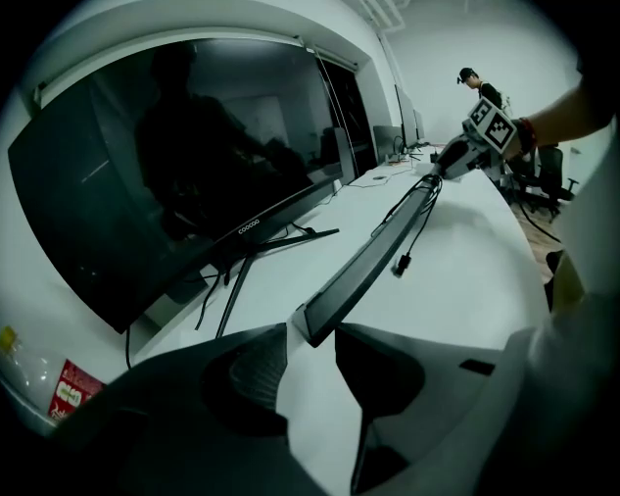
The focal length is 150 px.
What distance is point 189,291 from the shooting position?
0.934ft

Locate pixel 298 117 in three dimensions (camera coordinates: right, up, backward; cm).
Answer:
(-2.5, 27.6, -25.2)

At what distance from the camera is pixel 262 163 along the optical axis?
24.1 centimetres

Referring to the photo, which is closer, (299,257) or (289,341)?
(289,341)

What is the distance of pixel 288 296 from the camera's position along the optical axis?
0.786 ft

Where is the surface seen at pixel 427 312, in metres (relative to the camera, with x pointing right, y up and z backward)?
(0.144, -0.079, -0.145)

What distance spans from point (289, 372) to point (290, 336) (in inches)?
1.86

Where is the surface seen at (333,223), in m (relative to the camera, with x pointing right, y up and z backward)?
(0.064, 0.068, -0.398)

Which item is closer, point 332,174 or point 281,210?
point 281,210

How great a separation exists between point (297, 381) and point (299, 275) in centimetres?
17.1

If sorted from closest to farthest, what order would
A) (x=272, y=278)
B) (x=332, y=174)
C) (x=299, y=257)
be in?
(x=272, y=278) → (x=299, y=257) → (x=332, y=174)

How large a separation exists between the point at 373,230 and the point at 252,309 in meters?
0.29

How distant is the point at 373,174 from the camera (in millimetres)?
685

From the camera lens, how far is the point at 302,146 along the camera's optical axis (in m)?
0.28

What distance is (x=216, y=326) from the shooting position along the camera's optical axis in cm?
22.2

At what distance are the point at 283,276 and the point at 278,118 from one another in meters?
0.31

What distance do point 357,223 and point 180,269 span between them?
1.251ft

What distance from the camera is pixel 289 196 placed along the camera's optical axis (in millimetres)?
302

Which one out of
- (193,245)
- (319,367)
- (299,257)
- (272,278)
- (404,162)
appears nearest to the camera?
(319,367)

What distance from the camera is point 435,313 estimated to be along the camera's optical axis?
13.9 centimetres

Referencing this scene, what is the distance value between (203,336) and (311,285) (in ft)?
0.73

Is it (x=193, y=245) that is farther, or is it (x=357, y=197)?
(x=357, y=197)

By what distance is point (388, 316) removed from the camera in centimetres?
16.1
